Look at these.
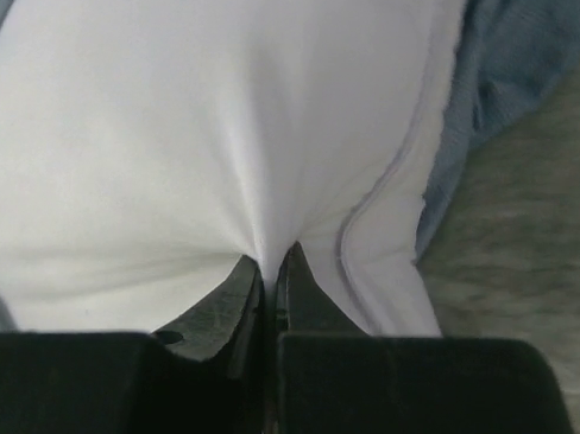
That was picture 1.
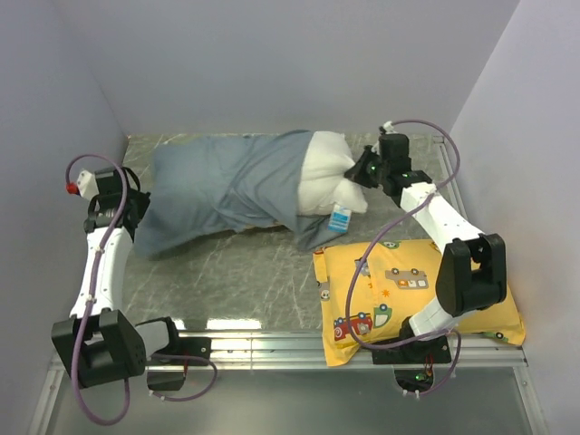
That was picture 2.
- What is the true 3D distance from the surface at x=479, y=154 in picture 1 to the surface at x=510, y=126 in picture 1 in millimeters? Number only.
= 23
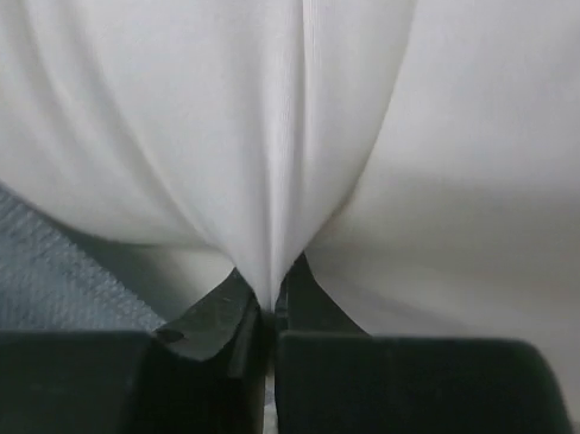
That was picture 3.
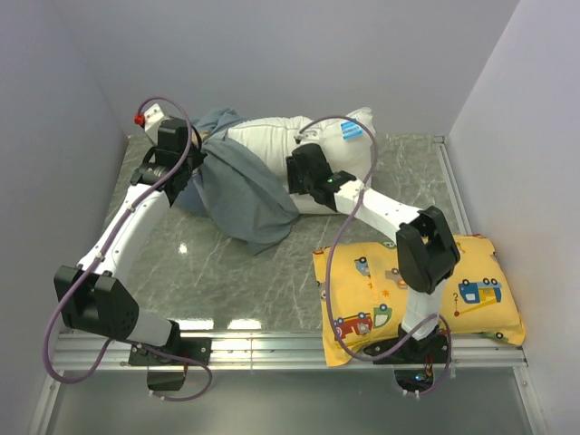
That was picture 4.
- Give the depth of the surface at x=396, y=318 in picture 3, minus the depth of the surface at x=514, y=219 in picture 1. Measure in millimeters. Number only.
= -104
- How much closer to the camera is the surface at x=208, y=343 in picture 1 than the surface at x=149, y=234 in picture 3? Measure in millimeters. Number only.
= 90
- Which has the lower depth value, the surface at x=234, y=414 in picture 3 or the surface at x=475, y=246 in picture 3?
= surface at x=234, y=414 in picture 3
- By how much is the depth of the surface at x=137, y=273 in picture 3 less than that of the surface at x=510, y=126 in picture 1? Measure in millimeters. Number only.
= 84
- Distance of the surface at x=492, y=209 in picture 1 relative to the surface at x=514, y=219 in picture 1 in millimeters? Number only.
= 13
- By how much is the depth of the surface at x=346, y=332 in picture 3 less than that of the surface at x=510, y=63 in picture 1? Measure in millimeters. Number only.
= 161
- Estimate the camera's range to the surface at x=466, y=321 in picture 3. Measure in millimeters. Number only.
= 160
